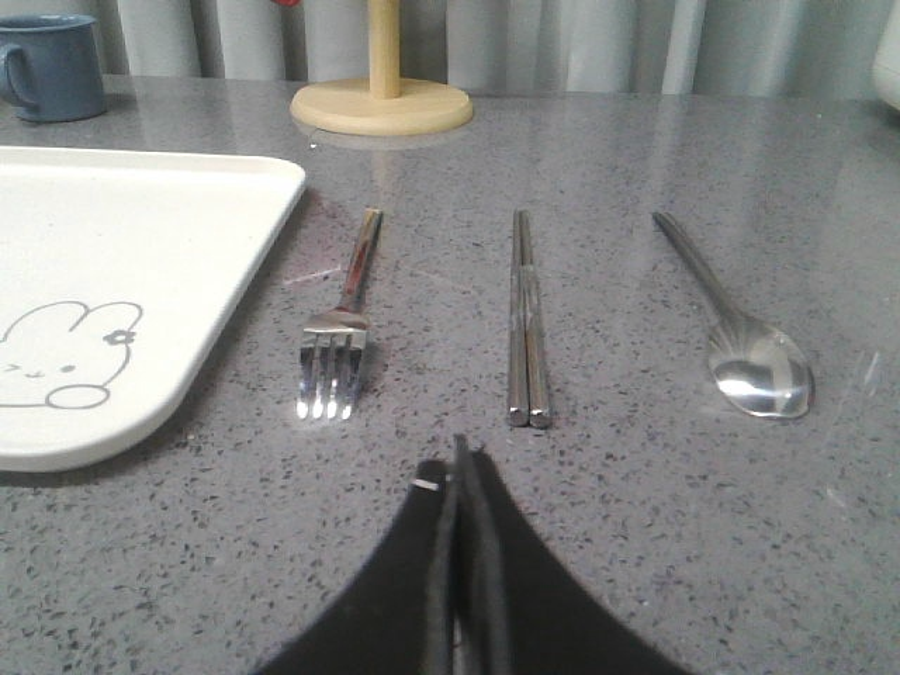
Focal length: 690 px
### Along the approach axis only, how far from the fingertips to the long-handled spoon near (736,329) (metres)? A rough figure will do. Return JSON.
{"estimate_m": 0.17}

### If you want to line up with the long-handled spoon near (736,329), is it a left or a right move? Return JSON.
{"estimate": "right"}

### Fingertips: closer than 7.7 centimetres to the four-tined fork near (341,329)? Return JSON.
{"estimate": false}

